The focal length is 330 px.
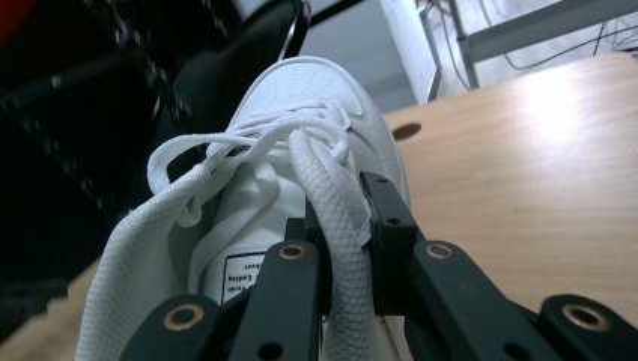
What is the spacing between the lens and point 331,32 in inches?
67.24

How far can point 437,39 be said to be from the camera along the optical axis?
235.6 centimetres

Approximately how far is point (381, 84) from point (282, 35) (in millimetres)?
1542

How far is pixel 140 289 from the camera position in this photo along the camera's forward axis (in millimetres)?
92

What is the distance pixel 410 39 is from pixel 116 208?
1.85 m

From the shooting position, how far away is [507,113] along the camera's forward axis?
14.78 inches

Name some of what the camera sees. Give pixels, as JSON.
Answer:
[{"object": "loose lace", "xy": [331, 203]}]

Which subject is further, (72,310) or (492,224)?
(72,310)

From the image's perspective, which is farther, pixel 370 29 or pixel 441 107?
pixel 370 29

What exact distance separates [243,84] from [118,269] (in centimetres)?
29.7

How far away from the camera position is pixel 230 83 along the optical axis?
376mm

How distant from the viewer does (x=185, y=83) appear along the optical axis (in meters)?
0.45

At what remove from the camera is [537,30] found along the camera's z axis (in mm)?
1433

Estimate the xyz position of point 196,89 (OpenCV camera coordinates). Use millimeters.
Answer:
(-159, -120, 426)

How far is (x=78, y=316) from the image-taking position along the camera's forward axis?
462 millimetres

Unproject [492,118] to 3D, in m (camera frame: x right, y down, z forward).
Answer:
(0.206, -0.074, 0.382)

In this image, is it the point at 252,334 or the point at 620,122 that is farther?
the point at 620,122

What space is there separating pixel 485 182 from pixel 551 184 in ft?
0.17
